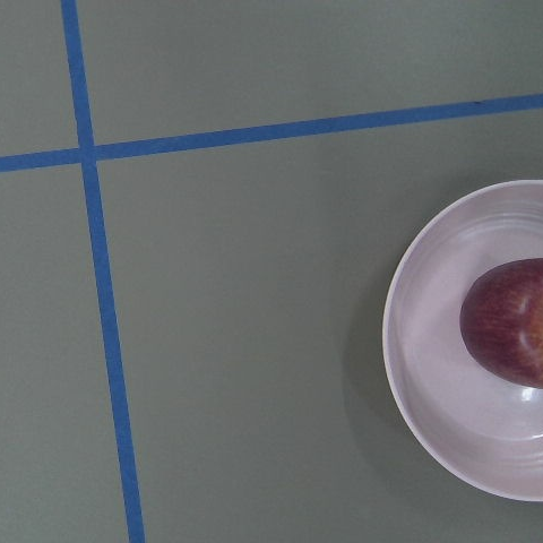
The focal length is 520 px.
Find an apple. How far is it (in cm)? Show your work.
Location: (513, 319)
Edges: (513, 261), (513, 381)
Apparent size = 381 - 261 = 120 px
Real size ~ 7.0 cm
Distance from the camera = focal length * real size / apparent size = 520 * 7.0 / 120 = 30.3 cm
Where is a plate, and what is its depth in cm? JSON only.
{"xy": [494, 430], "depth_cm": 34.1}
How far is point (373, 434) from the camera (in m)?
0.347
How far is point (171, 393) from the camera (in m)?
0.342
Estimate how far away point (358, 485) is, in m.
0.345
